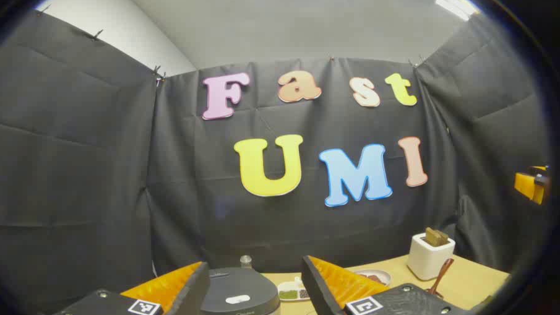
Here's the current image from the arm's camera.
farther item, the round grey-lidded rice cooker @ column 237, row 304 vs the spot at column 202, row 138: The spot at column 202, row 138
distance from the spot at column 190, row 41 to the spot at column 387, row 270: 129.6 inches
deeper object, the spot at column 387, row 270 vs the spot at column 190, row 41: The spot at column 190, row 41
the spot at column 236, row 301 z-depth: 11.0 inches
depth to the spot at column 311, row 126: 40.5 inches
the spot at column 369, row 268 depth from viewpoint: 27.7 inches
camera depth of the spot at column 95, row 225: 20.6 inches
